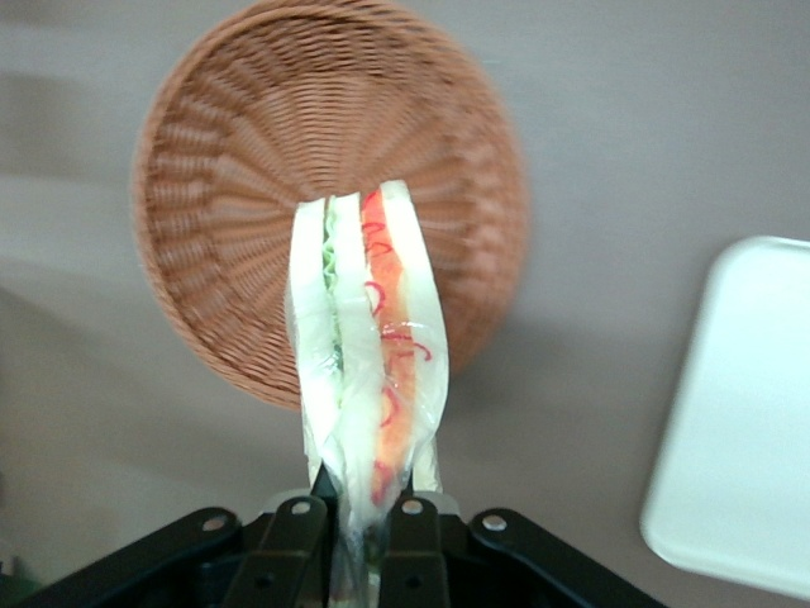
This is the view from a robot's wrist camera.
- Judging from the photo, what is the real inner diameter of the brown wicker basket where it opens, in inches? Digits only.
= 10.6
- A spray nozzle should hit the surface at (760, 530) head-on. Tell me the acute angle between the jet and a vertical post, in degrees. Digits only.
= 0
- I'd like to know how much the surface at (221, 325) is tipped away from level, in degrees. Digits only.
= 57
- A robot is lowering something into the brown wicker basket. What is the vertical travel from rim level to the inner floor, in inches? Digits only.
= 1.9
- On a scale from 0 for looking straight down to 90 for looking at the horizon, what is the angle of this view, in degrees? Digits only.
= 15
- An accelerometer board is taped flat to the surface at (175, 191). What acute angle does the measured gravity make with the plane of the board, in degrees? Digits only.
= 35
